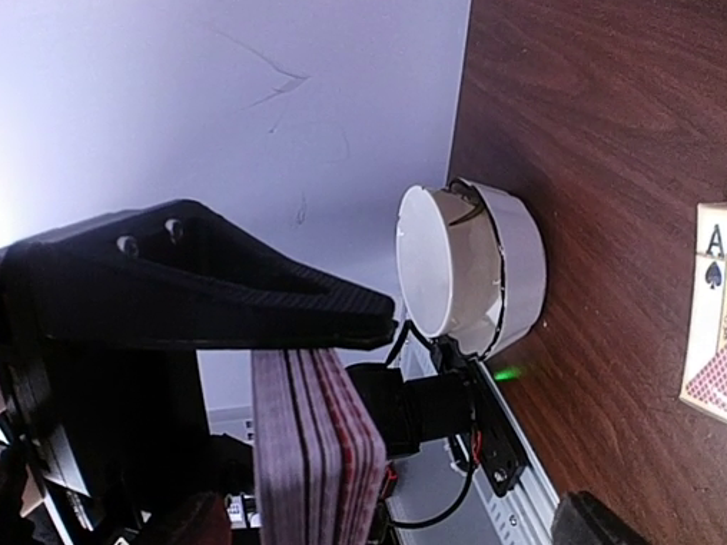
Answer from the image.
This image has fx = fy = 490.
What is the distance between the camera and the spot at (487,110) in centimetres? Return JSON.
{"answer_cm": 38.7}
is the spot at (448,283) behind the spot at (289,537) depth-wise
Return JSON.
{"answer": true}
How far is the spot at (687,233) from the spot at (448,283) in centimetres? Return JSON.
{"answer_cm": 15.9}
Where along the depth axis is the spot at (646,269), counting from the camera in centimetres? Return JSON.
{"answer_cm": 23.3}
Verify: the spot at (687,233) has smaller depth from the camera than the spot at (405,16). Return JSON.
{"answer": true}
